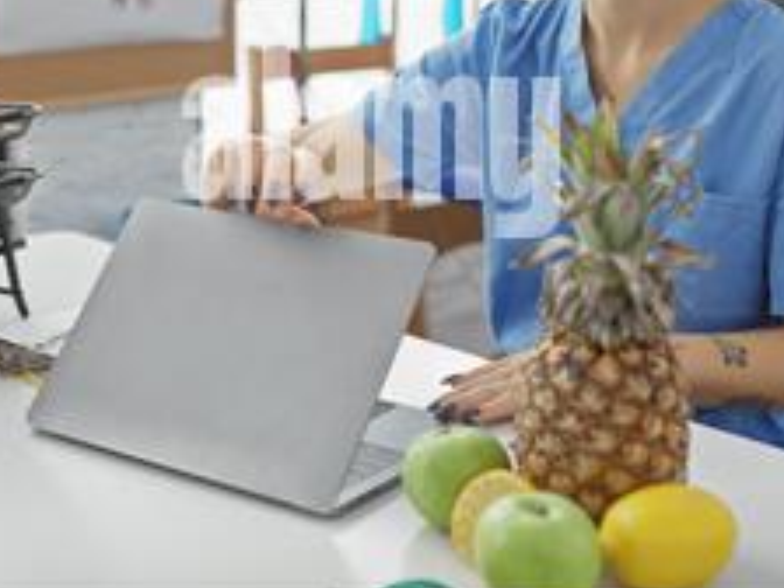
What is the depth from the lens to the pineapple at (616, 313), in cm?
86.1
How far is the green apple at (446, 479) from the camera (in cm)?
91.5
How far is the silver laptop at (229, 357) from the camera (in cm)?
101.9
